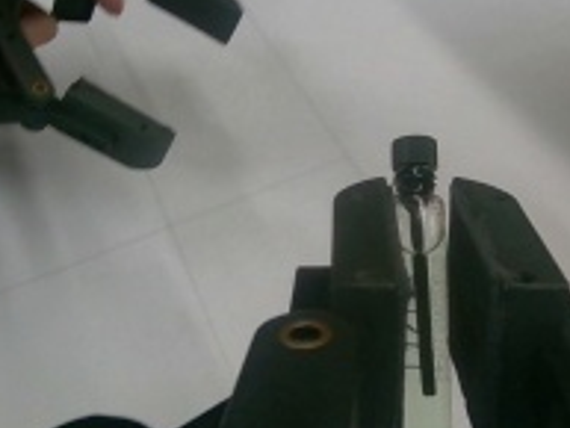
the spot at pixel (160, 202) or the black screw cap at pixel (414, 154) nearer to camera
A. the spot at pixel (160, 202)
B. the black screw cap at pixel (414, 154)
B
